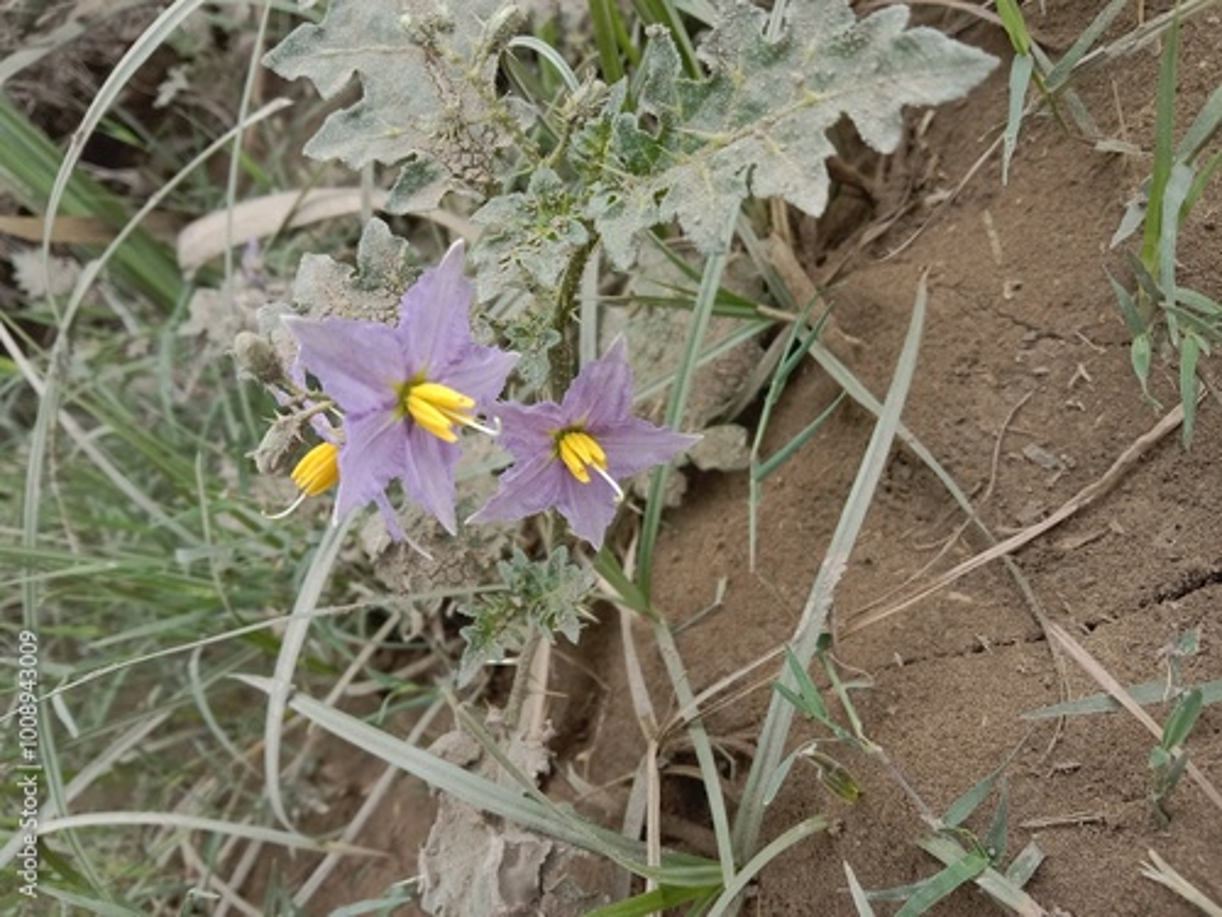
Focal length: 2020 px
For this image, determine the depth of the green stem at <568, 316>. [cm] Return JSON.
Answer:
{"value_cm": 24}
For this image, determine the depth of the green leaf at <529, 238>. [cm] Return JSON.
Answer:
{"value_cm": 22}
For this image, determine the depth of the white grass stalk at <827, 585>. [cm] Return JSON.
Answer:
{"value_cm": 25}
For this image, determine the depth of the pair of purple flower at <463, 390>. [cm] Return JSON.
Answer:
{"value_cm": 21}
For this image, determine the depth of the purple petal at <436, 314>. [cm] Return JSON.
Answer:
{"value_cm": 21}
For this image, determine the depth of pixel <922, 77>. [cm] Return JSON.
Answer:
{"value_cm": 21}
